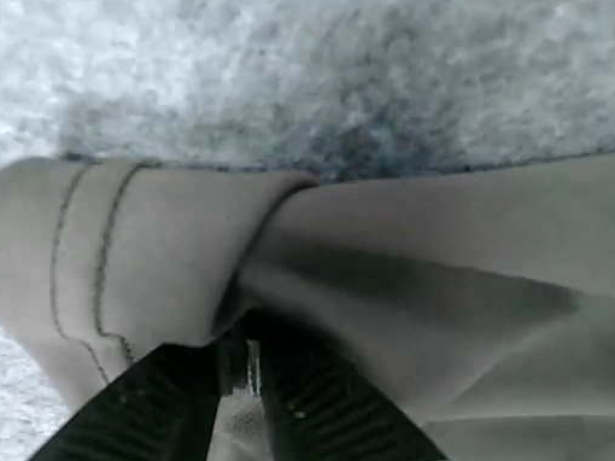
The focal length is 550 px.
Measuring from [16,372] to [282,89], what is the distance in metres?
0.097

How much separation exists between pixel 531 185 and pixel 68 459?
0.089 metres

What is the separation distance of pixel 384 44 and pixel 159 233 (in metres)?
0.048

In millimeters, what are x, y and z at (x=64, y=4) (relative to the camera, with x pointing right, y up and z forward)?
(-35, 32, 76)

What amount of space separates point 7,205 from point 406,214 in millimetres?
69

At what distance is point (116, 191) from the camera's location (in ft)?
0.299

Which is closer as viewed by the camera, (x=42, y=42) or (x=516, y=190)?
(x=42, y=42)

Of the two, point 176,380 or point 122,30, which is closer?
point 122,30

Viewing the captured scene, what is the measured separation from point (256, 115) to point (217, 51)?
0.013 meters

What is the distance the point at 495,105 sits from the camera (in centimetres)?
9.7

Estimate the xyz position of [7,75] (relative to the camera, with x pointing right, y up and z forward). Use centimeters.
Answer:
(-4.6, 2.4, 8.2)

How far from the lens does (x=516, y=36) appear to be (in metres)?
0.089

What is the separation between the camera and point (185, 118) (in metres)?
0.091

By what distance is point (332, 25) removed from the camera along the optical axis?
0.084 meters

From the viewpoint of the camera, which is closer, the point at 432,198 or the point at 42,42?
the point at 42,42

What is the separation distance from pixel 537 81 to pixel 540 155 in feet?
0.048

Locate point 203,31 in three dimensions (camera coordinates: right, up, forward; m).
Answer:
(-0.016, 0.030, 0.082)

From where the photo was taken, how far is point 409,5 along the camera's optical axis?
0.083 m

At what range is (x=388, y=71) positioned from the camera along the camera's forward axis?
0.090m

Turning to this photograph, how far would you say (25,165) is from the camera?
0.091 meters

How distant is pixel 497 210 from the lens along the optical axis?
101 mm
